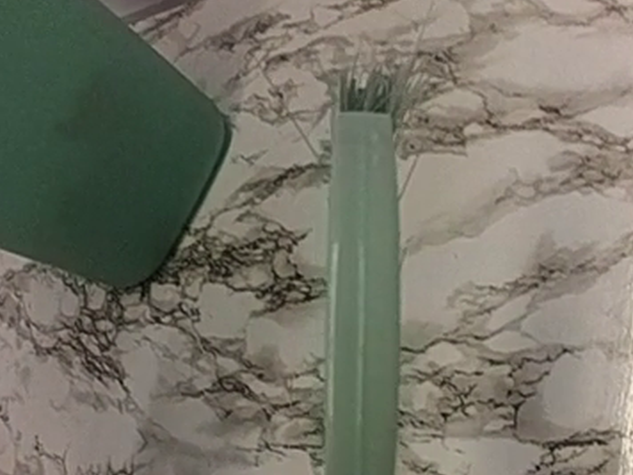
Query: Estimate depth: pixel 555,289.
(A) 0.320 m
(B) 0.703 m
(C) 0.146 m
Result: A
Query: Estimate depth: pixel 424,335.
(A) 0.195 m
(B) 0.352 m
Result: B
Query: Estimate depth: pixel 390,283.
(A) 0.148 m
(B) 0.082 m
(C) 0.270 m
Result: B
